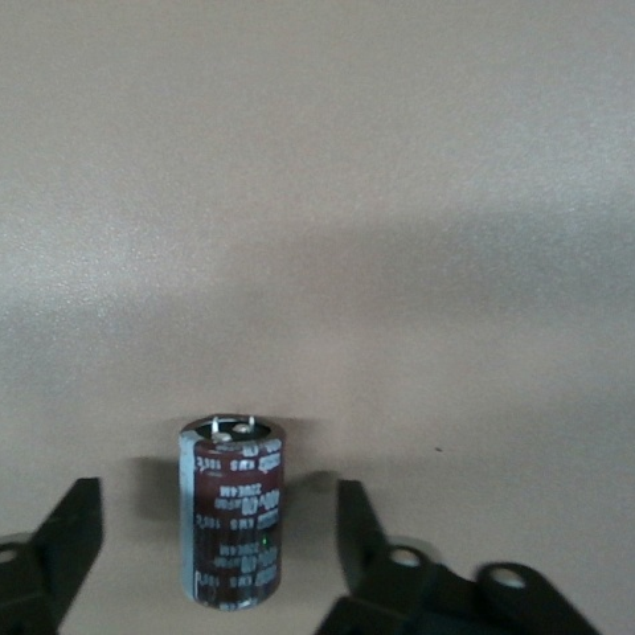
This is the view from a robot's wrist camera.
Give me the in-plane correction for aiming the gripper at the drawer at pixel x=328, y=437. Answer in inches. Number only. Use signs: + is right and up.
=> No drawer in view
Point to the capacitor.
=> x=232, y=515
